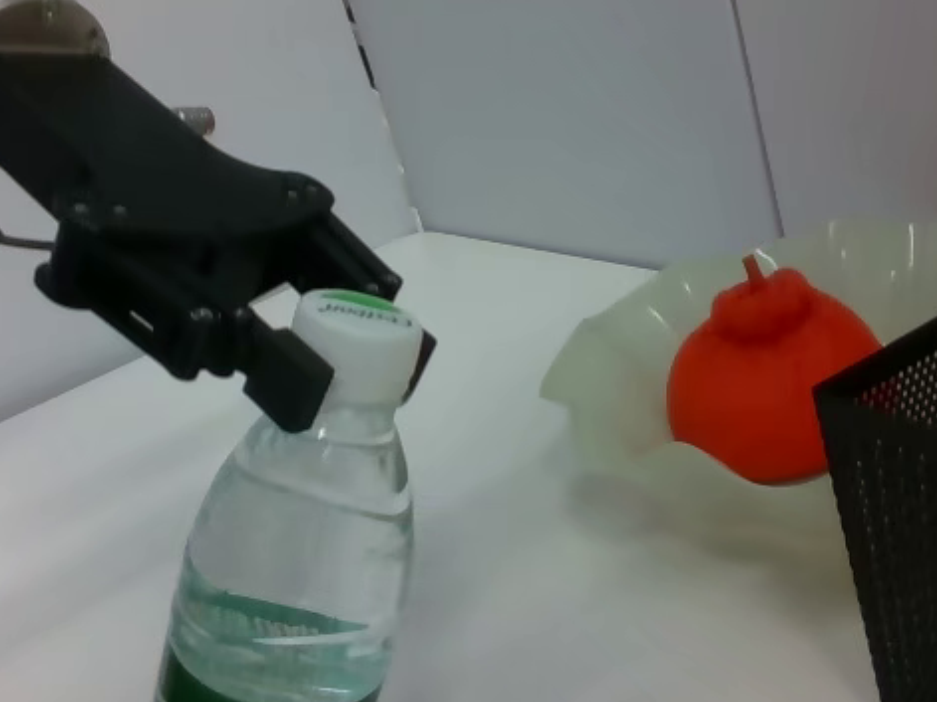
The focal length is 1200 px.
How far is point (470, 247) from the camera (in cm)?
90.0
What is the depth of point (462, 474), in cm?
56.3
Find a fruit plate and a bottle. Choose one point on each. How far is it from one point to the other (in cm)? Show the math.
Fruit plate: at (898, 275), depth ≈ 53.2 cm
Bottle: at (297, 553), depth ≈ 30.3 cm
Gap across the image ≈ 25.1 cm
Depth gap = 53.2 - 30.3 = 22.9 cm
Straight-line distance = √(gap across the image² + depth gap²) = √(25.1² + 22.9²) = 34.0 cm
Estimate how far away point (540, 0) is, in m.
0.716
